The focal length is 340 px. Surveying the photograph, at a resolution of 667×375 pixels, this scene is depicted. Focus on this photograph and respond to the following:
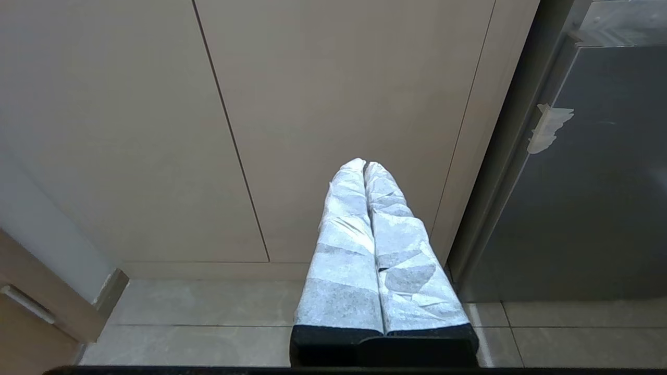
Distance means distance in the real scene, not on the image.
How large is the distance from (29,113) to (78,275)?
0.47 meters

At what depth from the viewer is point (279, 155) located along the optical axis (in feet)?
2.32

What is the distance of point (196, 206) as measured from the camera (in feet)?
2.70

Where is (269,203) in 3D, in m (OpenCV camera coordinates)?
(-0.156, 0.034, 0.815)

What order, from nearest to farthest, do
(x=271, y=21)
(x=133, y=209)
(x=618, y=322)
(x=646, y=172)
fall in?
1. (x=271, y=21)
2. (x=646, y=172)
3. (x=133, y=209)
4. (x=618, y=322)

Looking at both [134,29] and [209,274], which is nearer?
[134,29]

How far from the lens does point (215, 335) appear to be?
0.96 metres

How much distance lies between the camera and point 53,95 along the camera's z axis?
0.60 m

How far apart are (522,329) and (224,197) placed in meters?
0.90

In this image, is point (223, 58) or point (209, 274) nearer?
point (223, 58)

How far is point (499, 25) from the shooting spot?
52.0cm

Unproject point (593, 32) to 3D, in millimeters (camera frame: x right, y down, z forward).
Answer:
(377, -228, 497)

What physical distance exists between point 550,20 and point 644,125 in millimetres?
235

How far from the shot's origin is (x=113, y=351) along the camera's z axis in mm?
935

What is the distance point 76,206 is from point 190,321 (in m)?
0.44

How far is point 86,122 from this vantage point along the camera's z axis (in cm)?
64.1

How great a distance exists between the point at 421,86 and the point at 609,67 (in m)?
0.26

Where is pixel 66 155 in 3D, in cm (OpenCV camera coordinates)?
(-55.5, -6.7, 69.9)

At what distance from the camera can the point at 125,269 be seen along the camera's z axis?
1036mm

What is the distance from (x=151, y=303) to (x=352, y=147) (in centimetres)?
81.6

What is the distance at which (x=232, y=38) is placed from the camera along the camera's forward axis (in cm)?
53.3

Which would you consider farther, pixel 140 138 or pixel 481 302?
pixel 481 302

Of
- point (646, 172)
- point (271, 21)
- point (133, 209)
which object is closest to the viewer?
point (271, 21)
